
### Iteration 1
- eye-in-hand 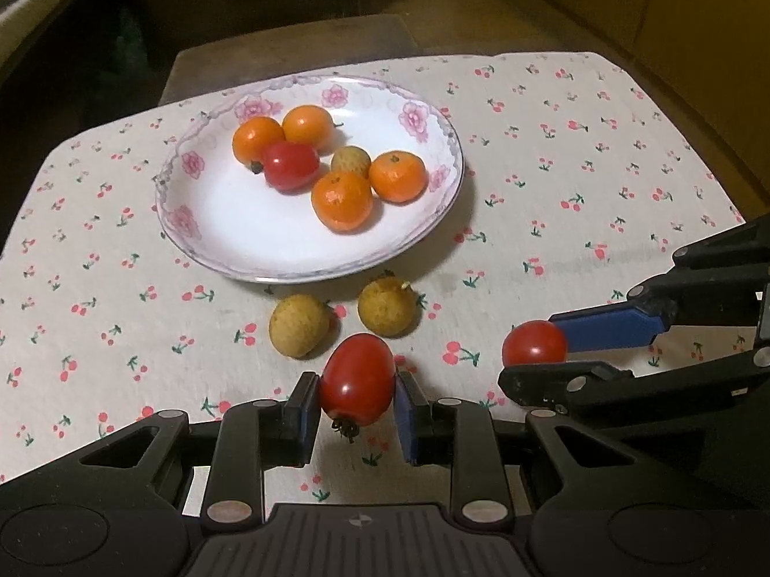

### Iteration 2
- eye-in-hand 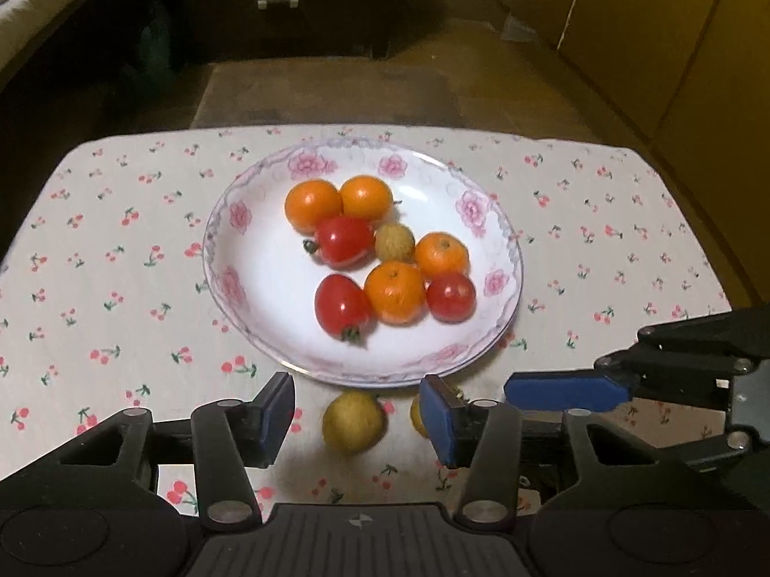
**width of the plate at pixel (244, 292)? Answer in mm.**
182 mm.

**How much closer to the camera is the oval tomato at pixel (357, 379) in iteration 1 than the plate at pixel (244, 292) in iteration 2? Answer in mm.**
88 mm.

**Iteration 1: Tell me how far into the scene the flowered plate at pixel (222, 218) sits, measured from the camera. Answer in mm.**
256 mm.

